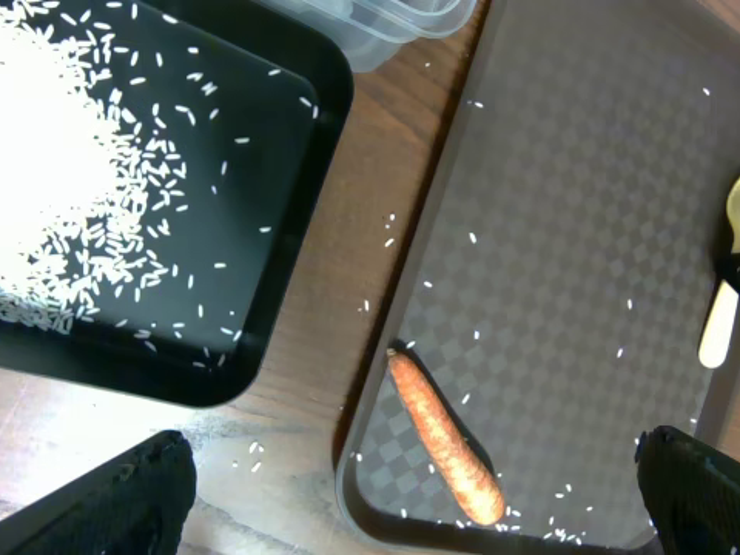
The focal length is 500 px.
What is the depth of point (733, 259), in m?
0.382
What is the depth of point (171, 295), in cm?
25.7
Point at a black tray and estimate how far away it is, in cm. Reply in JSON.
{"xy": [626, 105], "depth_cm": 35.1}
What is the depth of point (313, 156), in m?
0.272
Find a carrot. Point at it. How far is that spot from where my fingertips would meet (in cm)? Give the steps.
Where the fingertips would meet: pixel (407, 455), depth: about 9.5 cm
Carrot: pixel (464, 472), depth: about 30.0 cm
Forward = object depth - fingertip depth = 30.0 - 9.5 = 20.5 cm
Right of the fingertips: about 3.2 cm
Down from the fingertips: about 8.3 cm
Straight-line distance = sqrt(forward^2 + right^2 + down^2) = sqrt(20.5^2 + 3.2^2 + 8.3^2) = 22.3 cm
